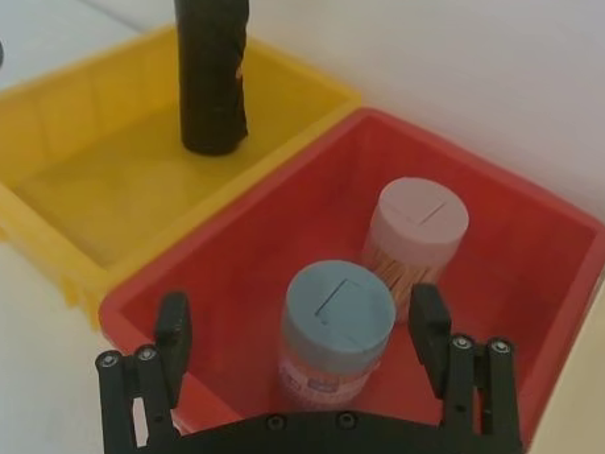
Estimate the real-world distance between the garbage bag at pixel [212, 38] and the blue-lidded jar at pixel [339, 314].
=> 8.2 inches.
How far are the pale pink jar at pixel [418, 223] and the spot at [479, 205] from each other?
=> 3.5 inches.
Compute the norm of the vector from the spot at [119, 391] to the spot at [247, 364].
=> 6.3 inches.
